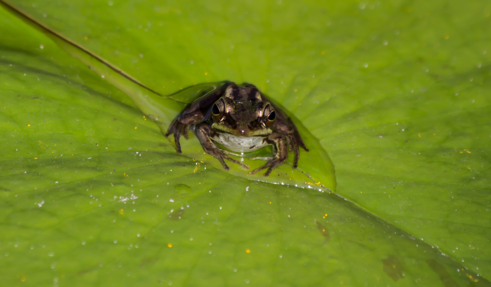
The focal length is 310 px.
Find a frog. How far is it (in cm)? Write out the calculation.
Position in the image: (239, 126)
Opposite edges: (179, 113), (308, 148)
Size in pixels = sqrt((308 - 179)**2 + (148 - 113)**2) = 134 px
Physical size ~ 3.7 cm
Depth = focal length * physical size / size in pixels = 310 * 3.7 / 134 = 8.6 cm
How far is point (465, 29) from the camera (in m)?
0.064
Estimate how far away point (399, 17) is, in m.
0.066
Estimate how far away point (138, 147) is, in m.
0.067
